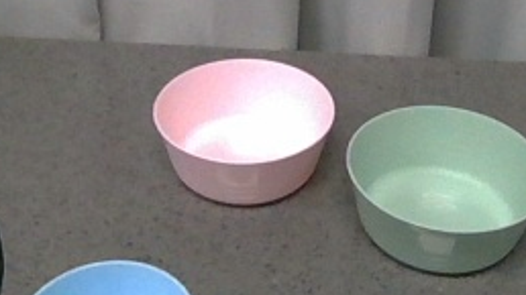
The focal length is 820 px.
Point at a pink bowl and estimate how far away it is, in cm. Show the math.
Location: (243, 125)
Endpoints: (160, 132), (327, 132)
Size in the image = 327 - 160 = 167 px
True size ≈ 11.2 cm
Distance = focal length · true size / size in the image = 820 · 11.2 / 167 = 55.0 cm
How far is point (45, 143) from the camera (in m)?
0.58
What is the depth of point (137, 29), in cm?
70.9
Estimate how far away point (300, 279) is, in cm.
46.6
